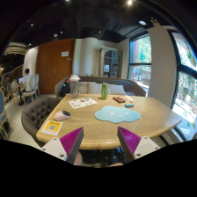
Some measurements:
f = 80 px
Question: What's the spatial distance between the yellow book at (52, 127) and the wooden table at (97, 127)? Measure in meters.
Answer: 0.23

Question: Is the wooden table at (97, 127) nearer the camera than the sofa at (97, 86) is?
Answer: Yes

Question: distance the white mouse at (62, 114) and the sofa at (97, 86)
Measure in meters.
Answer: 1.20

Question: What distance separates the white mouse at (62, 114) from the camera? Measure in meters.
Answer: 0.39

